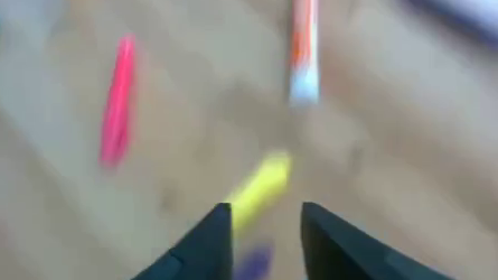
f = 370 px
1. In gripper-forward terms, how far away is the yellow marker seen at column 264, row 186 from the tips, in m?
Approximately 0.105 m.
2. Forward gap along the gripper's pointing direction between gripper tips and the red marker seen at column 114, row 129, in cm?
Approximately 13.6 cm.
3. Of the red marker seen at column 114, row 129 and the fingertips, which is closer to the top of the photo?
The red marker seen at column 114, row 129.
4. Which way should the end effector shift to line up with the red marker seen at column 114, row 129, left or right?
Left.
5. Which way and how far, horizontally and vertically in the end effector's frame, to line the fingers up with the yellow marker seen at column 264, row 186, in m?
0.005 m to the right; 0.037 m down.
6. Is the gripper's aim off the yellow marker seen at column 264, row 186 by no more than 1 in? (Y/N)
N.
